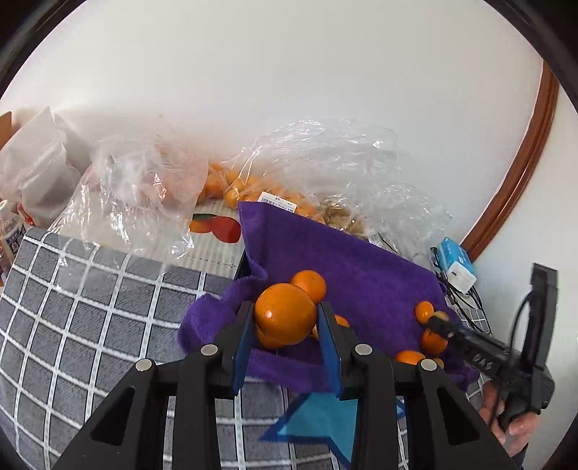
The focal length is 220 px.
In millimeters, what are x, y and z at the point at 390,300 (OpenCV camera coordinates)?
(154, 74, 295)

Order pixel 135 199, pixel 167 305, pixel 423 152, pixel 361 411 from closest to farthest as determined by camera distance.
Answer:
pixel 361 411 → pixel 167 305 → pixel 135 199 → pixel 423 152

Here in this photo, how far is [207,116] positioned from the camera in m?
0.315

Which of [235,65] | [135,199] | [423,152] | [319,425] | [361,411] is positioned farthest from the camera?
[423,152]

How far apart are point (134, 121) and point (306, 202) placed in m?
0.359

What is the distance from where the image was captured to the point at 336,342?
0.082m

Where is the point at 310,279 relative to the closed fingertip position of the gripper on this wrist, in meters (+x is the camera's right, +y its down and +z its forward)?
(0.026, -0.005, 0.100)

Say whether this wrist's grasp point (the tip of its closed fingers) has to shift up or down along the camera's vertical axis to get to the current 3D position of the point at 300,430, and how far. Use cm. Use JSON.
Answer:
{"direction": "down", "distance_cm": 11.6}

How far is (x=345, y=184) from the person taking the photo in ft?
1.214

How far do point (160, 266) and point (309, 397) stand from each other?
0.626 feet

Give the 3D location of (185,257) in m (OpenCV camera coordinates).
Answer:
(-0.110, 0.007, 0.229)

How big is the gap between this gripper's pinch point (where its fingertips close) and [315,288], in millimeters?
102

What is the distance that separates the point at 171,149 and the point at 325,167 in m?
0.246

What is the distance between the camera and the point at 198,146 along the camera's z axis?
345 mm

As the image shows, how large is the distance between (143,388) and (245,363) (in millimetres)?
43

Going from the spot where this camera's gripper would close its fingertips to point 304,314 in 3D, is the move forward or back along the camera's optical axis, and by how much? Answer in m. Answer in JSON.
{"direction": "back", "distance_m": 0.027}

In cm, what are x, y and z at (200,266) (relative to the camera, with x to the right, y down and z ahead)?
(-9.2, 1.8, 23.0)

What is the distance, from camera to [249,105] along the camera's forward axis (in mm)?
310

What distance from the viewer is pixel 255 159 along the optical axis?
1.048ft

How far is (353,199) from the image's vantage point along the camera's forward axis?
0.374 meters

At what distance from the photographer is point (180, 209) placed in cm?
21.9

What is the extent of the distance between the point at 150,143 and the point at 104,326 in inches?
9.10

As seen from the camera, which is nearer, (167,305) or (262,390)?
(262,390)

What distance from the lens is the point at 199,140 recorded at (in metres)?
0.339

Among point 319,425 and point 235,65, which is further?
point 235,65

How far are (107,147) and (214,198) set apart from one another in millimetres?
189

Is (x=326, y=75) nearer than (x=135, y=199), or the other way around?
(x=135, y=199)
